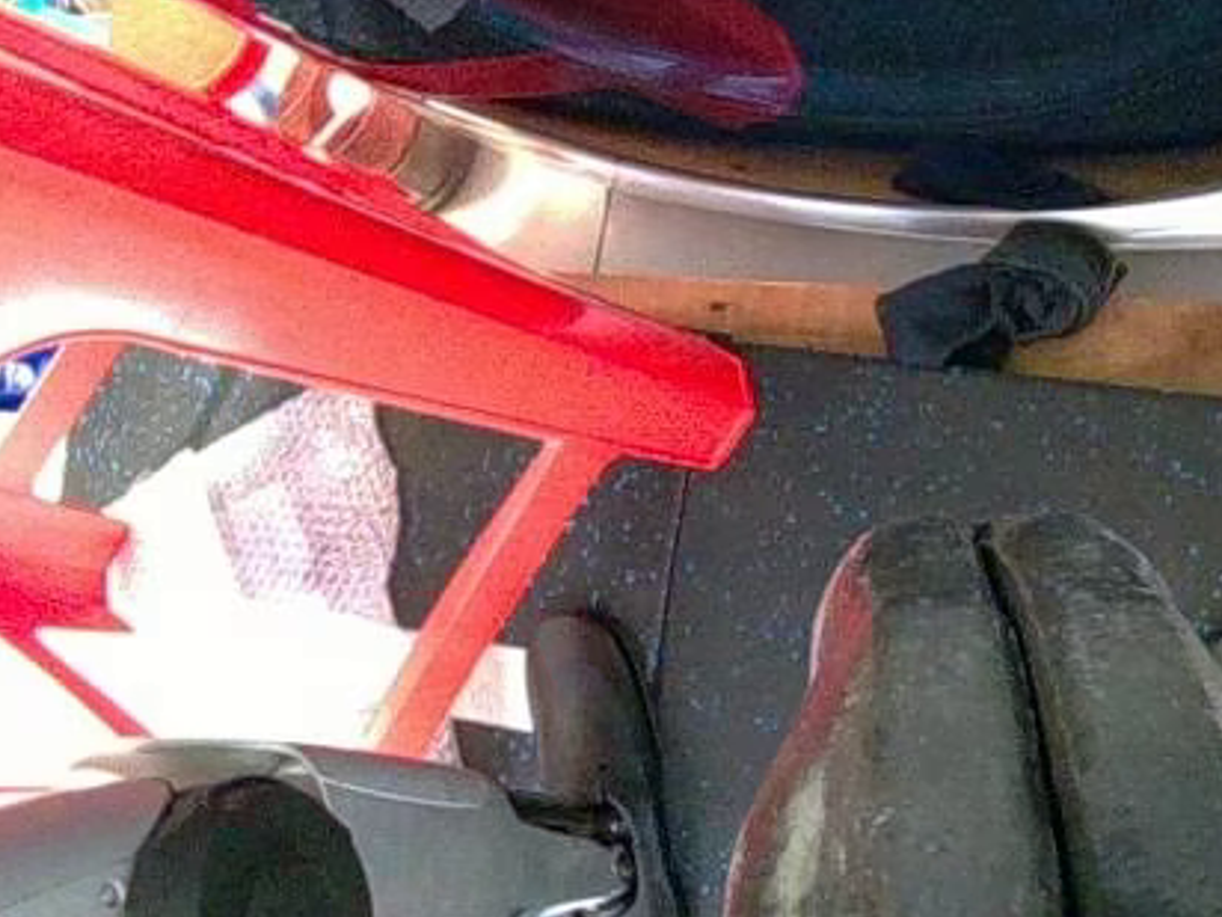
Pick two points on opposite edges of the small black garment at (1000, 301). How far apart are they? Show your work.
Physical span ≈ 13.5 cm
Edges: (890, 357), (1105, 249)
Span in pixels = √((1105 - 890)² + (357 - 249)²) = 241 px
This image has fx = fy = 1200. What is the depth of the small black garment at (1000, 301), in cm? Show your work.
Depth = focal length × physical span / span in pixels = 1200 × 13.5 / 241 = 67.2 cm
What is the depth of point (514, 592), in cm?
68.5
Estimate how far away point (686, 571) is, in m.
0.685
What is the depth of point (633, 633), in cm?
69.3
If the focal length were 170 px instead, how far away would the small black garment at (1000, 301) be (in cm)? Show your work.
Depth = focal length × physical span / span in pixels = 170 × 13.5 / 241 = 9.5 cm
